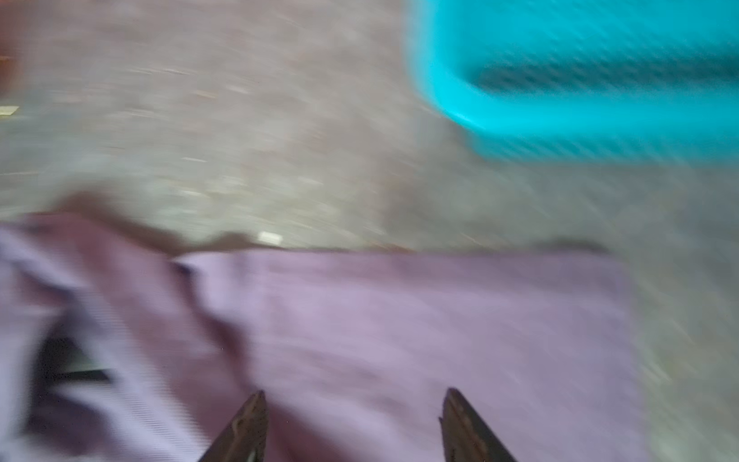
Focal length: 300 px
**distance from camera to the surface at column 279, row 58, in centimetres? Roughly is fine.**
26 cm.

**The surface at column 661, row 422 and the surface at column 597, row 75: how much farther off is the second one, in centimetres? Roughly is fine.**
4 cm.

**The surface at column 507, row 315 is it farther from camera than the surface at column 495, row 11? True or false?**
False.

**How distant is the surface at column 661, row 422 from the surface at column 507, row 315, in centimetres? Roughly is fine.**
9 cm.

